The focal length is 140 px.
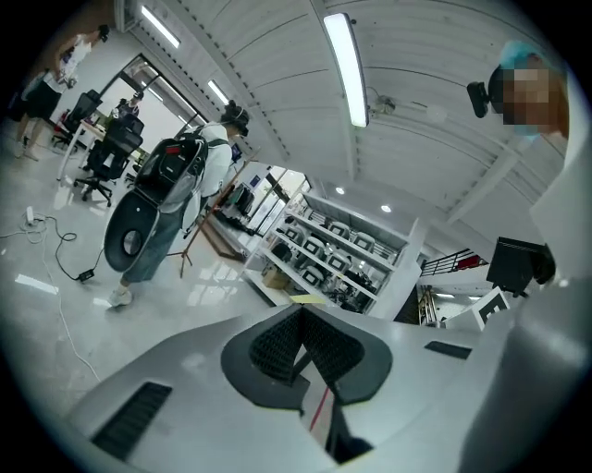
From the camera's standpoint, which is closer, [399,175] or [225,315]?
[225,315]

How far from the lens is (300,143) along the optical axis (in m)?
2.720

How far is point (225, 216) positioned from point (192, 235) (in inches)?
86.52

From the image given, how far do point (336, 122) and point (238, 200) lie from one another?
3.977m

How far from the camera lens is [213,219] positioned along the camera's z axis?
4.124m

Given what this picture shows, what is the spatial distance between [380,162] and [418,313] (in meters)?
5.190

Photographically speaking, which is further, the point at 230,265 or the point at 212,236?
the point at 212,236

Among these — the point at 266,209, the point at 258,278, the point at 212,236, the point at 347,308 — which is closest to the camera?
the point at 347,308

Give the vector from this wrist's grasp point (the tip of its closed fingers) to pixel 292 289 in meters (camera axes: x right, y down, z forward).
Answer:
(-0.134, 0.951, 2.404)

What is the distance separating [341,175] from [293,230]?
157.4 cm

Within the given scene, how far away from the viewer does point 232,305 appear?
146.9cm

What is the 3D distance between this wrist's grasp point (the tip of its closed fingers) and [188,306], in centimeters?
147.3

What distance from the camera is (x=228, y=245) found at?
3.001 meters

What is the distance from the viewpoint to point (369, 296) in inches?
59.62

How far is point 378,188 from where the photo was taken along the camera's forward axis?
237.8cm

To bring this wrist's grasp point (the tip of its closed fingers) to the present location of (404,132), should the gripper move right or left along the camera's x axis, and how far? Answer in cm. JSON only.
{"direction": "right", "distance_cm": 129.5}

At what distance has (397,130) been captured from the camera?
1297 mm

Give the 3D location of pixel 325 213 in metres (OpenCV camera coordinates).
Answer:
(0.504, -0.438, 2.703)

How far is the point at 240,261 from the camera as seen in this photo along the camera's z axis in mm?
2963

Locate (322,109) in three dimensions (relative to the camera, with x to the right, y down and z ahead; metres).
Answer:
(0.340, -1.895, 1.651)

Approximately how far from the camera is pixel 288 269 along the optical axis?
2.087 meters

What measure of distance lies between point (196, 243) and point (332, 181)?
302.0 cm

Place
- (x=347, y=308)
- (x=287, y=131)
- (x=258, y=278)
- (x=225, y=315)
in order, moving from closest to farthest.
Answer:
(x=225, y=315), (x=347, y=308), (x=258, y=278), (x=287, y=131)

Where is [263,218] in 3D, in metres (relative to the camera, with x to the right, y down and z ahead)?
(-1.720, -0.836, 6.473)

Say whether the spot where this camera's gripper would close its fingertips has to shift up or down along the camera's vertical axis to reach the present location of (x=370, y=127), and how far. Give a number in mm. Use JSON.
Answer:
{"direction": "up", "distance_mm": 1542}

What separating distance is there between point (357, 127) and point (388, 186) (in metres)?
1.240
